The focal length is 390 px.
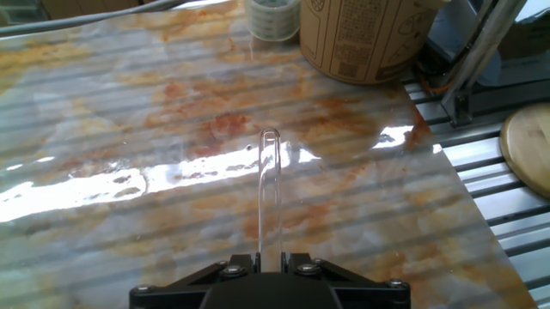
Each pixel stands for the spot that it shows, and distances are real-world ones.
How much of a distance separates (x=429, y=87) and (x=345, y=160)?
0.189m

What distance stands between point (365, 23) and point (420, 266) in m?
0.306

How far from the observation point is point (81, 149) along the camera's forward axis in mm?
527

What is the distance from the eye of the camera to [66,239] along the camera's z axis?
1.514 ft

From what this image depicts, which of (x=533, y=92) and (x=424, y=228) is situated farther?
(x=533, y=92)

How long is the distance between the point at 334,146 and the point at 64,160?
1.195 ft

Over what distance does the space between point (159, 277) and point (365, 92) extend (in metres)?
0.388

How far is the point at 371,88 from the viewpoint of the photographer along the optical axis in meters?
0.600

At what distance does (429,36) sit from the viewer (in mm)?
613

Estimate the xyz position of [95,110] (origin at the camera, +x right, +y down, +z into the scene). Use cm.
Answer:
(-26.3, -5.9, 56.4)

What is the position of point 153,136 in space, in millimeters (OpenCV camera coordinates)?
(-173, -20, 541)

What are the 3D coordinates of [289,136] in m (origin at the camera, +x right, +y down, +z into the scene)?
(0.016, -0.021, 0.548)

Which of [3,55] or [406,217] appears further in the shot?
[3,55]

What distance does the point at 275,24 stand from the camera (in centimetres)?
62.2

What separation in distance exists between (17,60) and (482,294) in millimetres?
730

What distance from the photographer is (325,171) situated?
520mm

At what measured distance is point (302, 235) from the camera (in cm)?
47.2

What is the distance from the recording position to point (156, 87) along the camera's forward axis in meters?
0.588

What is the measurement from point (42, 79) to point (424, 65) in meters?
0.591

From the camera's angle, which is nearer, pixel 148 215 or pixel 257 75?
pixel 148 215

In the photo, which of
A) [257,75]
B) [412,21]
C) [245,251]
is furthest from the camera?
[257,75]

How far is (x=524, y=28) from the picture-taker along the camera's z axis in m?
0.569

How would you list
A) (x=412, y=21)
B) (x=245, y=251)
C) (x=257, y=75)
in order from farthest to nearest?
(x=257, y=75) → (x=412, y=21) → (x=245, y=251)
